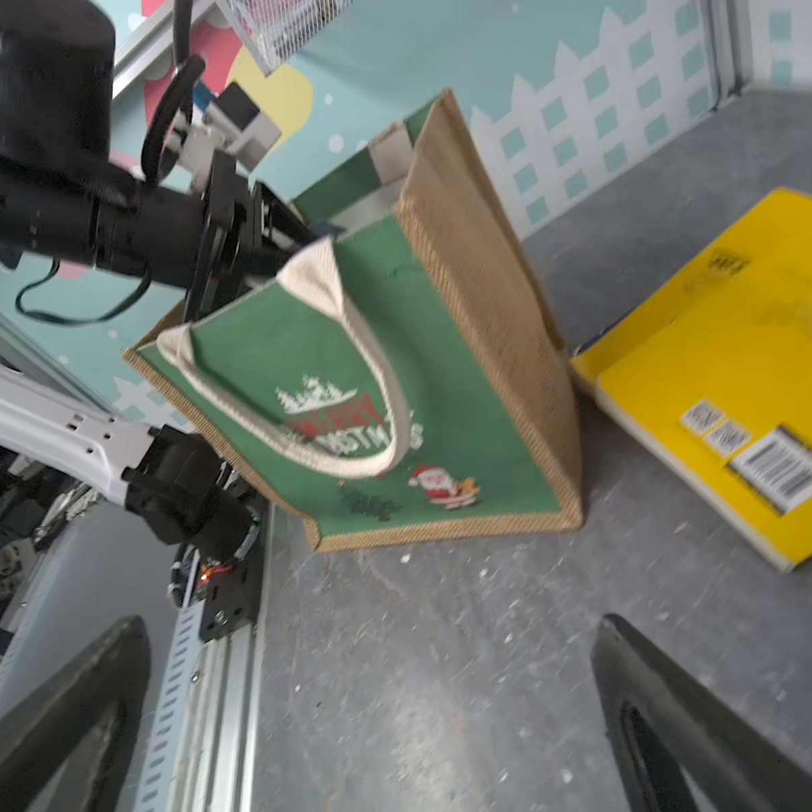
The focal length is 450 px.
The remaining forward travel before the fingers are even with the handle at (376, 361) is 0.16 m.
